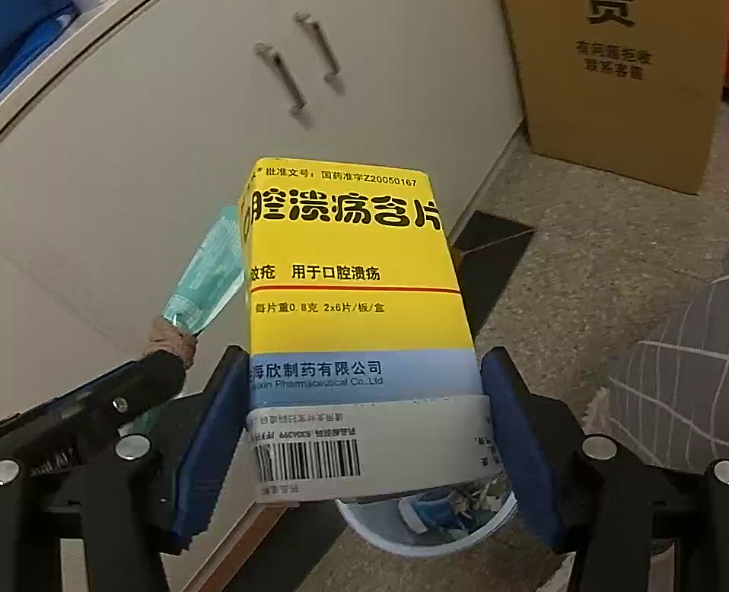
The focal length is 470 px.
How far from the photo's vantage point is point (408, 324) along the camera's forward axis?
114 mm

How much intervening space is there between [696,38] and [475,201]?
0.598 metres

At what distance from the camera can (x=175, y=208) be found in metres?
0.472

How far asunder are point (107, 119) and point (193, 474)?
1.363 ft

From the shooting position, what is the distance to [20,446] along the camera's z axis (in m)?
0.083

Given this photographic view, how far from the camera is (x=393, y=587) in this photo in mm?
692

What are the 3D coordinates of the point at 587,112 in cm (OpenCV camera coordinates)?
(48.3, -38.2, 87.1)

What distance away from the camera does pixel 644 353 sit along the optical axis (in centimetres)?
29.4

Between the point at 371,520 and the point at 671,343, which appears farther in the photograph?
the point at 371,520

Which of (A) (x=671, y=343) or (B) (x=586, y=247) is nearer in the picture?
(A) (x=671, y=343)

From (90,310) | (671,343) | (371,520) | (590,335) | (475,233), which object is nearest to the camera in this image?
(671,343)

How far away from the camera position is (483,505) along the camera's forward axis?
26.66 inches

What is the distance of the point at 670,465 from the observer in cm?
22.6

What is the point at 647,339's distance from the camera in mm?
299

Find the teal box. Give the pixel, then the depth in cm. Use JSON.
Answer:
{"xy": [206, 271], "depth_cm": 20.2}

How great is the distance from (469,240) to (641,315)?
1.352 feet

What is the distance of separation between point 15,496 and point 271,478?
5.2 cm

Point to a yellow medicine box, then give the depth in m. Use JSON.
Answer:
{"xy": [353, 318], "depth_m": 0.112}

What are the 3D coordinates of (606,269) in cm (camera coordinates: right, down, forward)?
(48.6, -4.2, 85.7)
